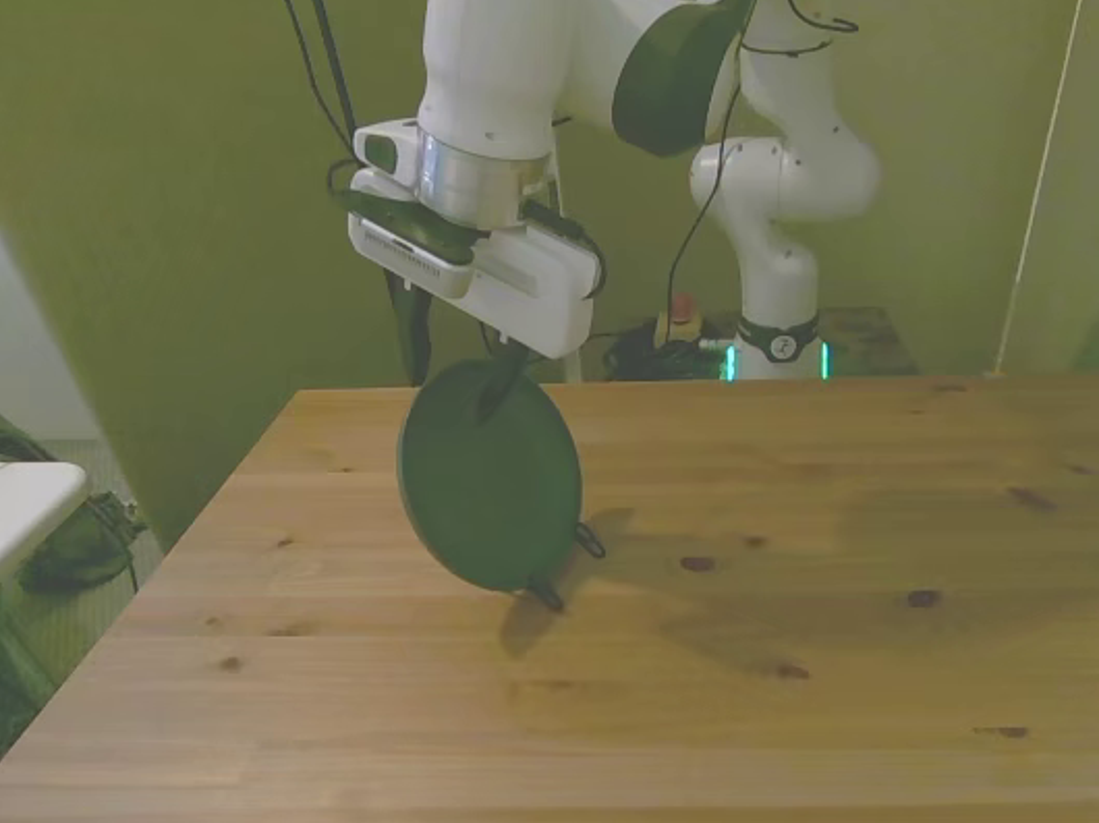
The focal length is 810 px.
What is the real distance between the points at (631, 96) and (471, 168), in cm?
11.4
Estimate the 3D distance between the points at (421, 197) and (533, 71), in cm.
11.3
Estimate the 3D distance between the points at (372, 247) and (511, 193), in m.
0.145
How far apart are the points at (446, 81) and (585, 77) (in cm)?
9.6
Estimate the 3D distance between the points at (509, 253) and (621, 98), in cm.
12.5
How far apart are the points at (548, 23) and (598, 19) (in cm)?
6.5
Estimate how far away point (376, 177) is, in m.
0.554
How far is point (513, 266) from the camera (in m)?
0.546
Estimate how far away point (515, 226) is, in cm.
53.9
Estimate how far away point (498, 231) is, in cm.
53.6
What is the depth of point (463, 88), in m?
0.472
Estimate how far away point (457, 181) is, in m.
0.504
